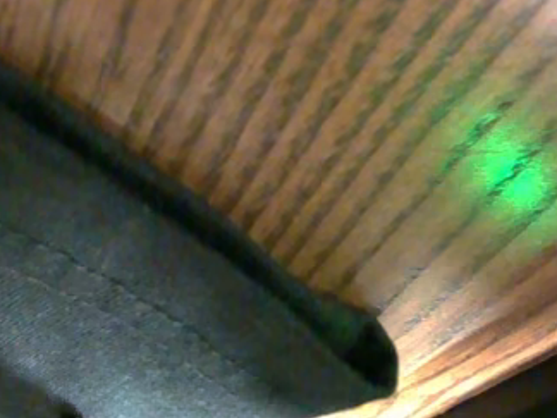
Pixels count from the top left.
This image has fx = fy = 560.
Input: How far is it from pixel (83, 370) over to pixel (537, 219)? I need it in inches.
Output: 2.7 in
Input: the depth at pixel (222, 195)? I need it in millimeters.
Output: 63 mm
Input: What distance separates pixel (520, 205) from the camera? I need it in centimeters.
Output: 7.3 cm
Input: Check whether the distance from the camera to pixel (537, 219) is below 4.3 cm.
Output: no
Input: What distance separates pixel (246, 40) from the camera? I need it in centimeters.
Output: 5.1 cm
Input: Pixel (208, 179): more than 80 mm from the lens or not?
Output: no
